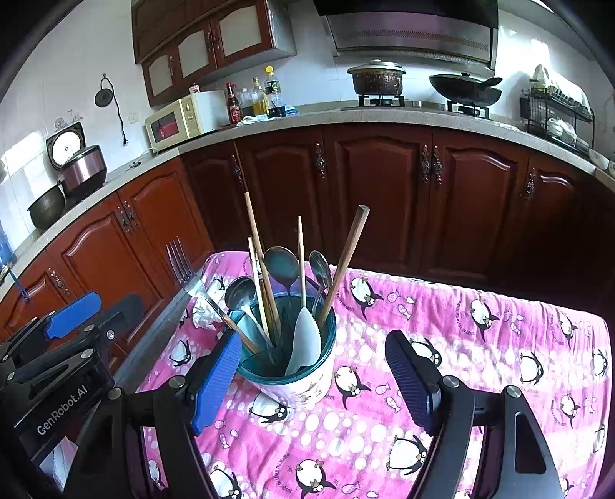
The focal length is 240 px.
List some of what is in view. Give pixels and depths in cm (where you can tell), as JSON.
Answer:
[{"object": "teal-rimmed white ceramic utensil holder", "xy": [296, 369]}, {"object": "pink penguin-print cloth", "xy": [481, 319], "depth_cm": 28.0}]

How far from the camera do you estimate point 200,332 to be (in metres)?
0.377

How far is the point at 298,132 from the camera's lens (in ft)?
2.603

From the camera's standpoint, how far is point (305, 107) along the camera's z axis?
45.10 inches

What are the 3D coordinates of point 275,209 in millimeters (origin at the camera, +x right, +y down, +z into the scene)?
(-160, -298, 1080)

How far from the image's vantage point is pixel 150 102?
3.596ft

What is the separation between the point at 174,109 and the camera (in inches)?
39.55

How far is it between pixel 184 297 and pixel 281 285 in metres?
1.211

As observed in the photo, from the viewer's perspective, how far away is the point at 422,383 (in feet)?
0.245

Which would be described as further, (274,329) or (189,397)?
(274,329)

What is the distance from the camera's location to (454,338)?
0.292 metres

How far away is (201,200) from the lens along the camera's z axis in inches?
47.00

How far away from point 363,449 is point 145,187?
1249 millimetres

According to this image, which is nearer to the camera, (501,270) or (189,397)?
(189,397)

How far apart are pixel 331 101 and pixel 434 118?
2.526 ft

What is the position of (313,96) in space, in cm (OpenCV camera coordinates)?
(2.3, -103.9, 111.8)

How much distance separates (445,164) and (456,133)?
127 millimetres

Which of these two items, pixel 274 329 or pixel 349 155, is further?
pixel 349 155
